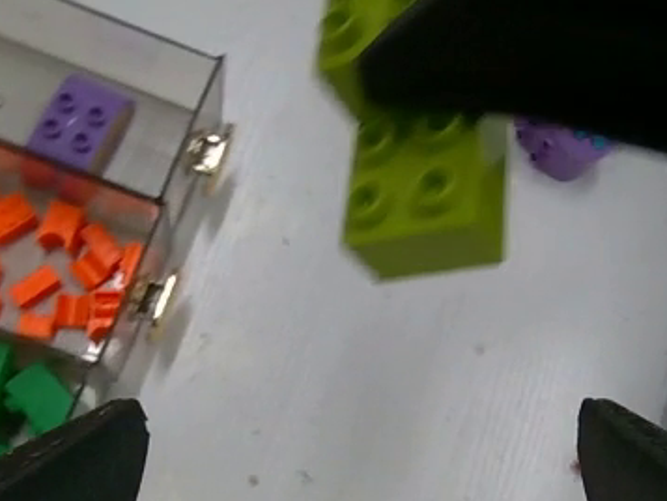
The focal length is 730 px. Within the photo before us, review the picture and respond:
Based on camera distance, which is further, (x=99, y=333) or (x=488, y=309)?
(x=488, y=309)

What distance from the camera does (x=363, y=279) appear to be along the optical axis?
410mm

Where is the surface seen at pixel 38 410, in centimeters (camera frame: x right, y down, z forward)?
(-13.2, 7.2, 33.0)

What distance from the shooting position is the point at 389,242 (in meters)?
0.156

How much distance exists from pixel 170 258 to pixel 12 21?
0.157 meters

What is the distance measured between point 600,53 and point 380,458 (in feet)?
0.946

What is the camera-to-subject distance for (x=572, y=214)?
0.443m

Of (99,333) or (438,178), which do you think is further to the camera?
(99,333)

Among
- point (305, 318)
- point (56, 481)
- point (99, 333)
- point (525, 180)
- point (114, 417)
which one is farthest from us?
point (525, 180)

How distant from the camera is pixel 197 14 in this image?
17.44 inches

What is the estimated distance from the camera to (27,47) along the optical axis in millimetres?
420

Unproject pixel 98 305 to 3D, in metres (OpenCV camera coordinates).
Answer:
(-0.117, 0.028, 0.373)

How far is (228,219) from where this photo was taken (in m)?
0.409

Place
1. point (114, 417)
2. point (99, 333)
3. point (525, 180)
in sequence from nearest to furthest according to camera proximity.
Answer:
point (114, 417) → point (99, 333) → point (525, 180)

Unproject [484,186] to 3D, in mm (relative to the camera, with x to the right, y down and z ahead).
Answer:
(31, -13, 151)

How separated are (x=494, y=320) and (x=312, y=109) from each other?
0.528ft

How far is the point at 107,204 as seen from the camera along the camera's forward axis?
364mm

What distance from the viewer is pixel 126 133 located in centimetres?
41.4

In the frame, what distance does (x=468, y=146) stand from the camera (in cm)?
15.2

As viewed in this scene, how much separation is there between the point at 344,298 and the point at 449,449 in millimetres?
101

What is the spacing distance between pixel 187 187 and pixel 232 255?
4.5cm

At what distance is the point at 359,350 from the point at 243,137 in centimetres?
13.7

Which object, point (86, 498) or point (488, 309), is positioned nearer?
point (86, 498)
